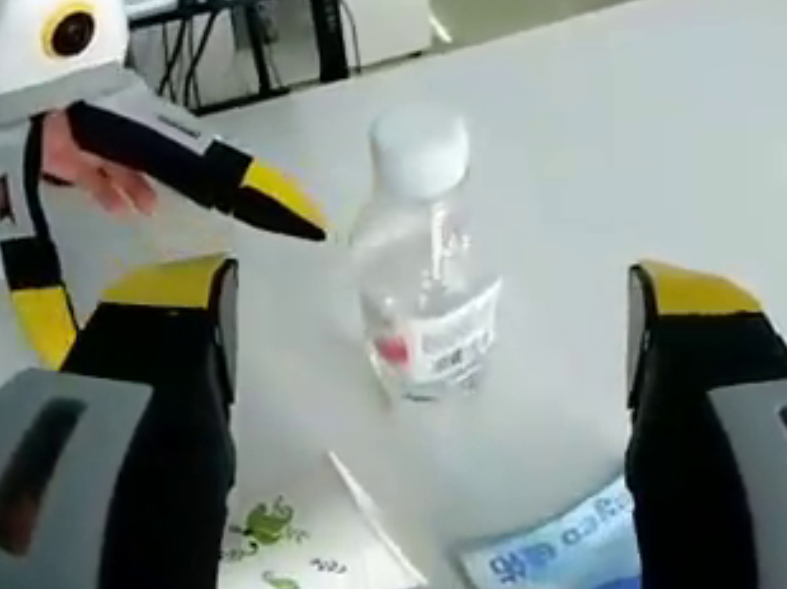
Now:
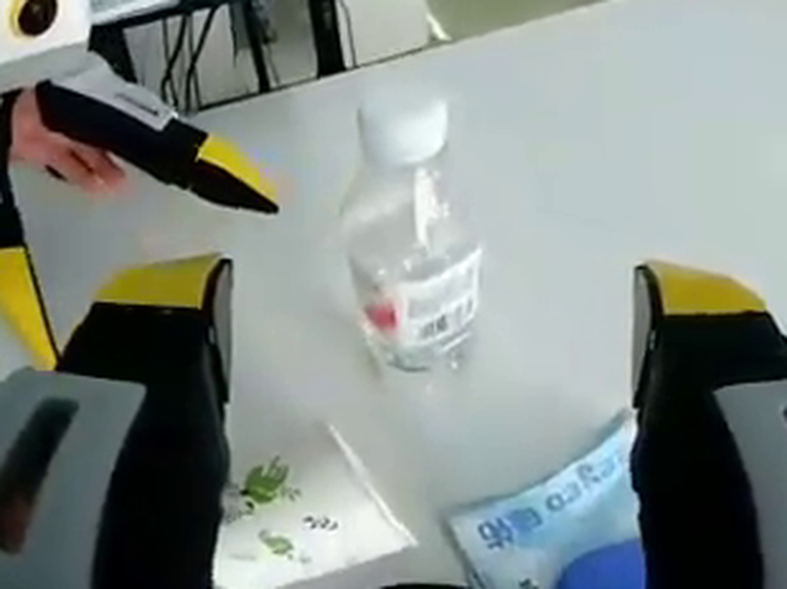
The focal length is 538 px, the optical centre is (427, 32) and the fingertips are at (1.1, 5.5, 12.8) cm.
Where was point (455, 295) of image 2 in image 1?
[471, 329]
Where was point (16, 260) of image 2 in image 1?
[54, 300]
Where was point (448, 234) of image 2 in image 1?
[464, 266]
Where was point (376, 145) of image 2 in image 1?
[395, 175]
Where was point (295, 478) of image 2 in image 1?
[301, 519]
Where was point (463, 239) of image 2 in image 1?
[480, 272]
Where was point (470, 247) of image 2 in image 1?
[488, 281]
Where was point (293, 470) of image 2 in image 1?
[298, 511]
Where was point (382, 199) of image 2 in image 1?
[394, 225]
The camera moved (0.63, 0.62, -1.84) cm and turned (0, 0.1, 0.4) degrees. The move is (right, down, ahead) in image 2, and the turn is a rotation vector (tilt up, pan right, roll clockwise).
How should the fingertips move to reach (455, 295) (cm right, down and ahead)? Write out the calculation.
Same point in image 1: (471, 329)
Lens distortion: too large to triangulate
Estimated depth ≈ 20.7 cm
Right of the camera ≈ 1.2 cm
Down from the camera ≈ 11.1 cm
From the fingertips = (right, down, depth) - fingertips = (1.2, 11.1, 20.7) - (1.1, 5.5, 12.8) = (0.1, 5.6, 7.9) cm
Between the fingers? no
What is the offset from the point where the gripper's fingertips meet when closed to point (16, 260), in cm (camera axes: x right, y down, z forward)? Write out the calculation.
Same point in image 1: (54, 300)
Lens distortion: too large to triangulate
Estimated depth ≈ 13.9 cm
Right of the camera ≈ -14.9 cm
Down from the camera ≈ 8.3 cm
From the fingertips = (right, down, depth) - fingertips = (-14.9, 8.3, 13.9) - (1.1, 5.5, 12.8) = (-16.0, 2.8, 1.1) cm
Between the fingers? no
